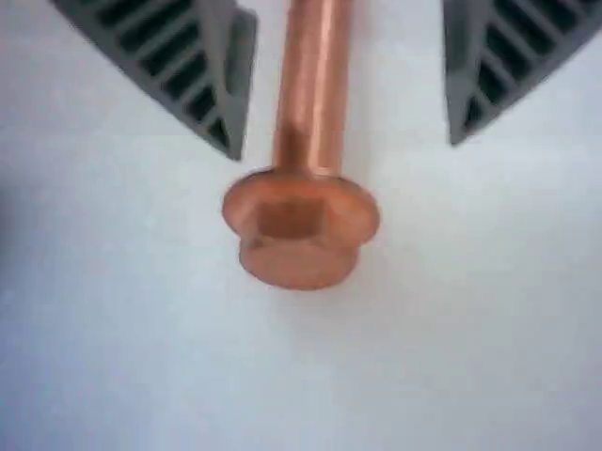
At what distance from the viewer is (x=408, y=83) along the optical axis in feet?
0.39

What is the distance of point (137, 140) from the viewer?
127 millimetres

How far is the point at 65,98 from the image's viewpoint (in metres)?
0.12

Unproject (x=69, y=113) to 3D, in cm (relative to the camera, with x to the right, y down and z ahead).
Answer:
(-6.3, -3.1, 12.3)

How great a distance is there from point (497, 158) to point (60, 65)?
128 millimetres

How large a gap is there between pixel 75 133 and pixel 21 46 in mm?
26

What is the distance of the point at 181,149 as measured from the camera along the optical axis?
5.04 inches

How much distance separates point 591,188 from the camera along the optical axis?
0.13m

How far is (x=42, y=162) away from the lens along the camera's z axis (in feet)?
0.43

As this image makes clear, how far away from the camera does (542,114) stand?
12.3 centimetres

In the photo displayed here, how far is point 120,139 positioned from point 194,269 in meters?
0.05

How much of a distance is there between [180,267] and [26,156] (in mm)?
58

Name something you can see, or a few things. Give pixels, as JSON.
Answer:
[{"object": "copper bolt", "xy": [301, 221]}]

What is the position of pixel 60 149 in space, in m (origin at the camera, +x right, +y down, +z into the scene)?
(-0.069, -0.021, 0.128)

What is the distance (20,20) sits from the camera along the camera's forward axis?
0.367ft
